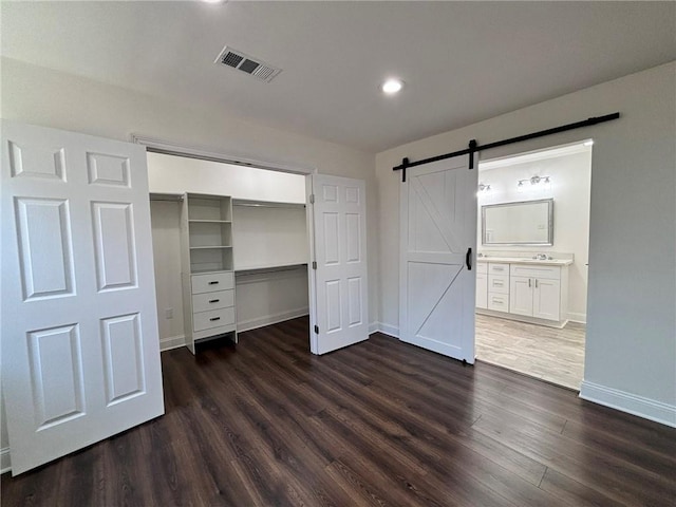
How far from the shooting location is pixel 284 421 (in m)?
2.08

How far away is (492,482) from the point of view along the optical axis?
4.99 ft

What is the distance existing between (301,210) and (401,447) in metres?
3.79

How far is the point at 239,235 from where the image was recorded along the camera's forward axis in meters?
4.13

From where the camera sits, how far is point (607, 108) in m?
2.12

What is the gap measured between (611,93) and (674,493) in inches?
103

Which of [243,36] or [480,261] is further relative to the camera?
[480,261]

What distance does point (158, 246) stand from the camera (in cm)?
344

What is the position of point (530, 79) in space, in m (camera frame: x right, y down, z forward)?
(1.46, -1.31, 2.05)

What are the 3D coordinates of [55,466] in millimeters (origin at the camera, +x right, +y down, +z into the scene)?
(-1769, 1332, 1703)

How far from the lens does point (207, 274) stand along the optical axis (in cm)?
346

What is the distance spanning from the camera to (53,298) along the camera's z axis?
68.0 inches

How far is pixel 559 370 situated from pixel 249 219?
14.0 ft

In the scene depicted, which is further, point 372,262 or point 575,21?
point 372,262

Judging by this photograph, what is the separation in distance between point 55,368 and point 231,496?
1396 millimetres

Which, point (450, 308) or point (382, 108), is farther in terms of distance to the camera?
point (450, 308)

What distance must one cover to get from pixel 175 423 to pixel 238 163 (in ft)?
7.60

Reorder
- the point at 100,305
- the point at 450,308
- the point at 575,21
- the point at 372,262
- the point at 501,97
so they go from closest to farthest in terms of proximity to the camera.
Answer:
the point at 575,21, the point at 100,305, the point at 501,97, the point at 450,308, the point at 372,262

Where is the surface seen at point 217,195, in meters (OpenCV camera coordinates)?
(-1.56, -0.74, 3.51)

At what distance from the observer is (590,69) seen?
194cm

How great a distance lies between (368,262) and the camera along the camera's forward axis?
3.87m

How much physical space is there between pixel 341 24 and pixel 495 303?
14.8 ft

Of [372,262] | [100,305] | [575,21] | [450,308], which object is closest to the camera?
[575,21]
